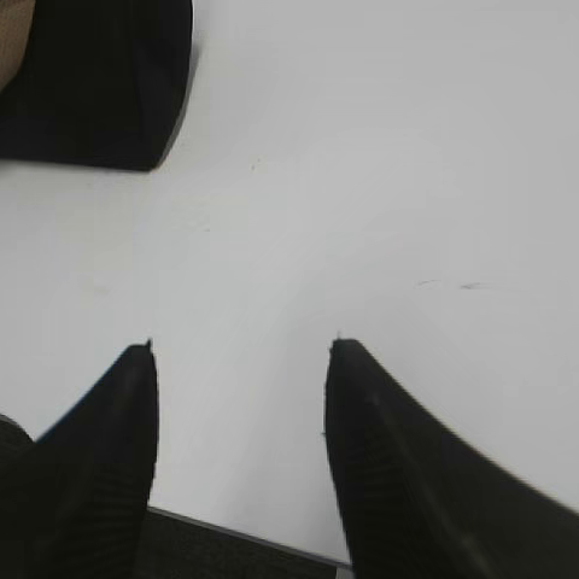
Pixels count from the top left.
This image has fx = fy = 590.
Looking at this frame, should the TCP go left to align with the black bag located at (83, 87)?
yes
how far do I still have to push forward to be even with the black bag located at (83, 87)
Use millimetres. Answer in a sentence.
In the pointing direction, the distance still to close between the jaws and the black bag located at (83, 87) is 287 mm.
